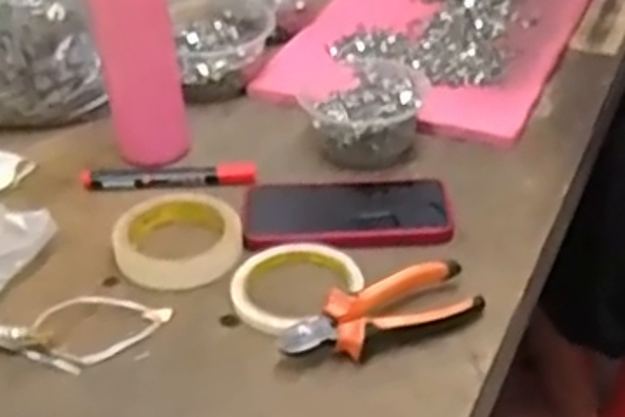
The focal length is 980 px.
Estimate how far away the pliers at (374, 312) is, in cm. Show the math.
Opposite edges: (280, 351), (460, 274)
Real size across the line of sight ~ 13.9 cm
Size in the image = sqrt((460 - 280)**2 + (351 - 274)**2) = 196 px
Distance from the camera = focal length * real size / size in the image = 980 * 13.9 / 196 = 69.5 cm
